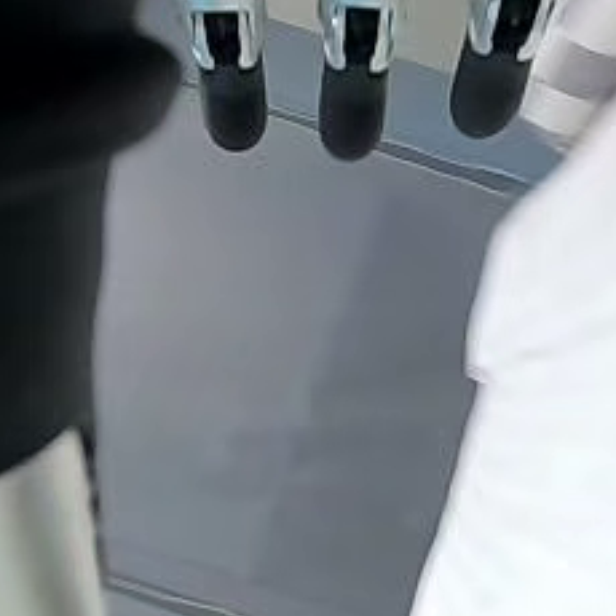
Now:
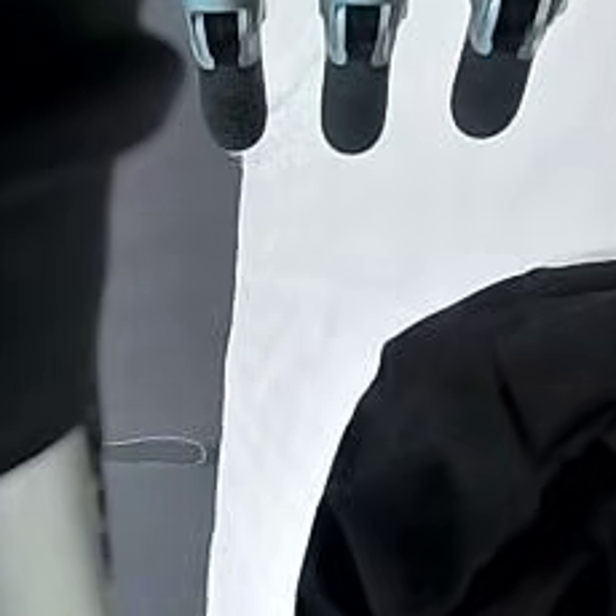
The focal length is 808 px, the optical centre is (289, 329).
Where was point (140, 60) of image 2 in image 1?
on the gripper
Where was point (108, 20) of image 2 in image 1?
on the gripper
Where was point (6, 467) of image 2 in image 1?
on the gripper
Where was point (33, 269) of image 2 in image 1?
on the gripper
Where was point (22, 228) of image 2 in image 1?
on the gripper
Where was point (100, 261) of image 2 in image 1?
on the gripper
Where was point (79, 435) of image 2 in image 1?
on the gripper
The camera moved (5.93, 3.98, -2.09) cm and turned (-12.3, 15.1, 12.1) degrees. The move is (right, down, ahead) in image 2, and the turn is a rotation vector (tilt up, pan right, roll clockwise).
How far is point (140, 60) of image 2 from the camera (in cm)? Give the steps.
Same point in image 1: it moves with the camera, so can't triangulate
Estimated depth ≈ 5.4 cm
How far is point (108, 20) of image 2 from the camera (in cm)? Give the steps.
Same point in image 1: it moves with the camera, so can't triangulate
Estimated depth ≈ 5.2 cm
